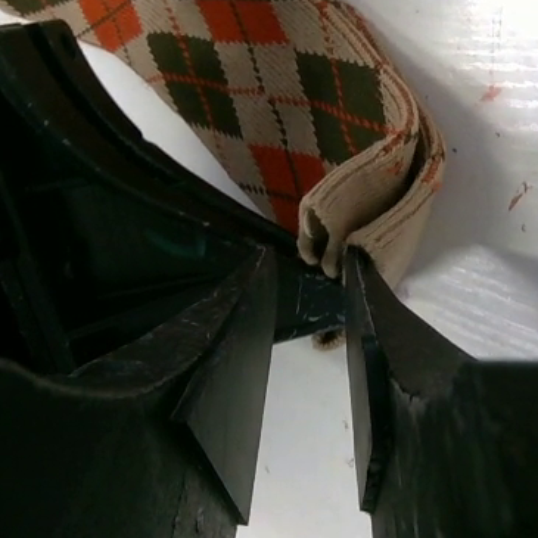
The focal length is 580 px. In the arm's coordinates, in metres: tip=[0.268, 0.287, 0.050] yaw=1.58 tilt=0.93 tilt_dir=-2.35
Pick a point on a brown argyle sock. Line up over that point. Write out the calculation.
Brown argyle sock: at (270, 67)
Spot straight below the gripper: (341, 252)
Gap right in the image ≈ -0.053 m
Gap up in the image ≈ 0.047 m
Image right, in the arm's axes = (cos(yaw), sin(yaw)) = (cos(1.58), sin(1.58)) = (-0.009, 1.000)
Image up, in the arm's axes = (-sin(yaw), cos(yaw)) = (-1.000, -0.009)
Move = gap right · image right + gap up · image up = -0.053 · (-0.009, 1.000) + 0.047 · (-1.000, -0.009) = (-0.047, -0.053) m
Target = tip + move = (0.268, 0.287) + (-0.047, -0.053) = (0.221, 0.234) m
Distance to move = √((-0.047)² + (-0.053)²) = 0.071 m
Lined up to begin with (within 0.02 m)? 0.071 ≥ 0.02, so no
